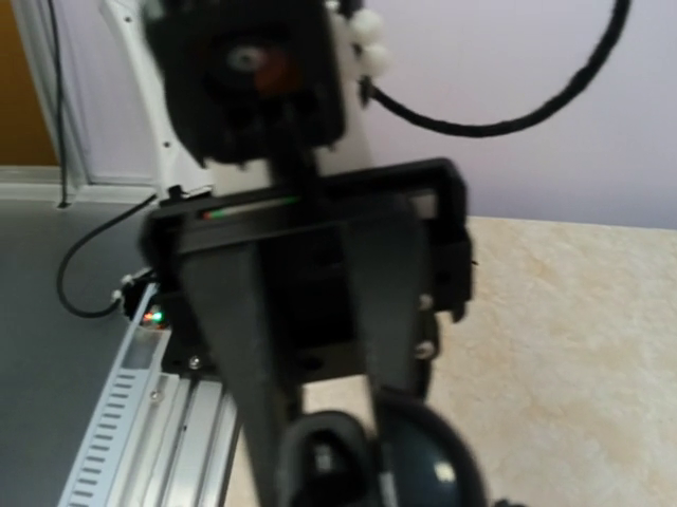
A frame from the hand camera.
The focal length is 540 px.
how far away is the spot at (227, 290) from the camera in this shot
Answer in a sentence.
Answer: Measured from the camera, the spot at (227, 290) is 133 mm away.
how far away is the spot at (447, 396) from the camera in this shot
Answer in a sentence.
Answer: Measured from the camera, the spot at (447, 396) is 471 mm away.
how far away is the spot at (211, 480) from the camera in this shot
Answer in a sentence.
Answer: Measured from the camera, the spot at (211, 480) is 408 mm away.
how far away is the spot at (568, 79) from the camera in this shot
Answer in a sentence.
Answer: Measured from the camera, the spot at (568, 79) is 596 mm away.
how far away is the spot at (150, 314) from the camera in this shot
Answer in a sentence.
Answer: Measured from the camera, the spot at (150, 314) is 543 mm away.
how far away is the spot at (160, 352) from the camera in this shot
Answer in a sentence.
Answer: Measured from the camera, the spot at (160, 352) is 502 mm away.
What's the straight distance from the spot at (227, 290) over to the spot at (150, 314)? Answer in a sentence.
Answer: A straight line from the spot at (227, 290) to the spot at (150, 314) would be 444 mm long.
